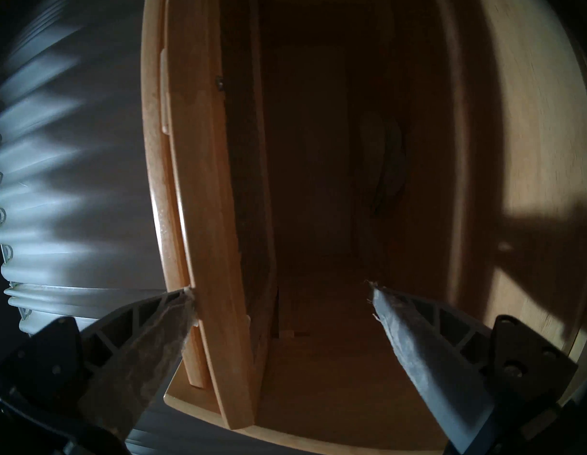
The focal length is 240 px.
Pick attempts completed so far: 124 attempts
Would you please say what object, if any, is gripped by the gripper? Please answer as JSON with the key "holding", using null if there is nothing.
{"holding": null}
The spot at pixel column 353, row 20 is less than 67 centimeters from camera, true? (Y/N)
Y
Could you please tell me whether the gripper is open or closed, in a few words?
It is open.
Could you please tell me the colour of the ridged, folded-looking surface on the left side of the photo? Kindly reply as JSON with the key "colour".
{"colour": "grey"}
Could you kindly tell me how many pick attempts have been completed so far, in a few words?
124 attempts
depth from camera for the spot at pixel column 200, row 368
~15.3 centimeters
